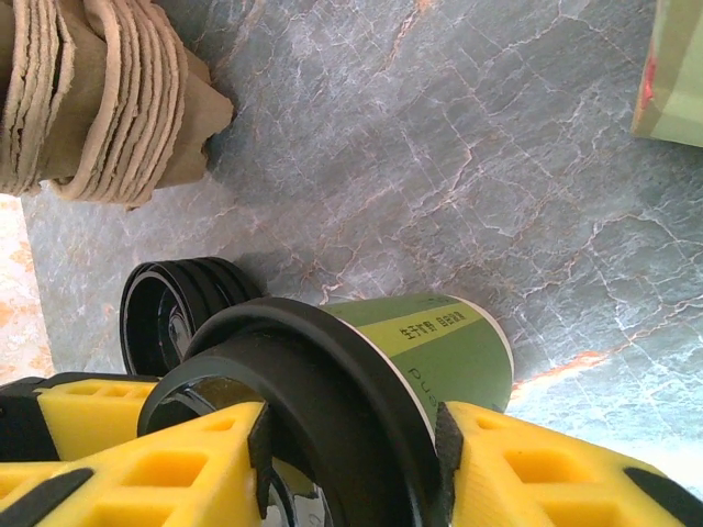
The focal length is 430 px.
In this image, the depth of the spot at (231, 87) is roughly 269 mm.
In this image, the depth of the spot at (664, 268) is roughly 146 mm.
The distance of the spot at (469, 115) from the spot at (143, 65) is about 151 mm.
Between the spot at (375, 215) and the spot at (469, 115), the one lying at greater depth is the spot at (375, 215).
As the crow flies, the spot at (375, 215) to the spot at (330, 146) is 46 mm.
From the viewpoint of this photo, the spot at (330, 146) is 227 mm away.
